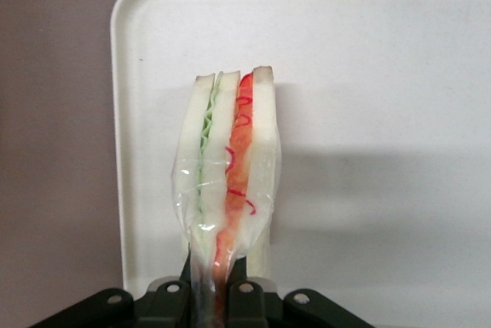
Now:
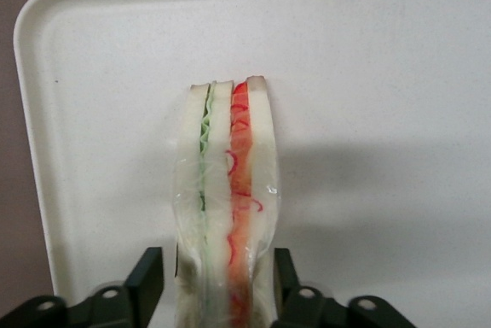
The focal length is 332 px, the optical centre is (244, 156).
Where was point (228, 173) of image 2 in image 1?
moved
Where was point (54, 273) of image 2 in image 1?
[123, 229]
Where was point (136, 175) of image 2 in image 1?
hidden
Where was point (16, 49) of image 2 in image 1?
[112, 29]
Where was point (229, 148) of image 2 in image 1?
moved
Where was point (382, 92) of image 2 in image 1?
[438, 93]
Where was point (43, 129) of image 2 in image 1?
[126, 101]
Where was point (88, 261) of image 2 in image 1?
[151, 222]
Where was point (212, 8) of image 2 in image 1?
[287, 3]
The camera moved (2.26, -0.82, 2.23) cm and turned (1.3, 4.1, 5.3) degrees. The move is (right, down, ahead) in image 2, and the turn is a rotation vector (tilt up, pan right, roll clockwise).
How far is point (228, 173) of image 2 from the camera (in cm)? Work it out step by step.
Same point in image 1: it moved, so can't triangulate
Estimated depth ≈ 15.9 cm
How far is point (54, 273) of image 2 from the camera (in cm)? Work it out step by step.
Same point in image 1: (123, 229)
Lens distortion: small
Corrected for the turn = (123, 229) rotated by (-1.3, -4.1, -5.3) degrees = (103, 252)
Parallax in x = 103 − 54 = 49 px
Pixels from centre = 103 − 244 = -141 px
Depth = (focal length × move right − pixels from centre × move ahead) / parallax = (332 × 2.26 − (-141) × 2.23) / 49 = (750.32 − (-314.43)) / 49 = 1064.75 / 49 = 21.7 cm
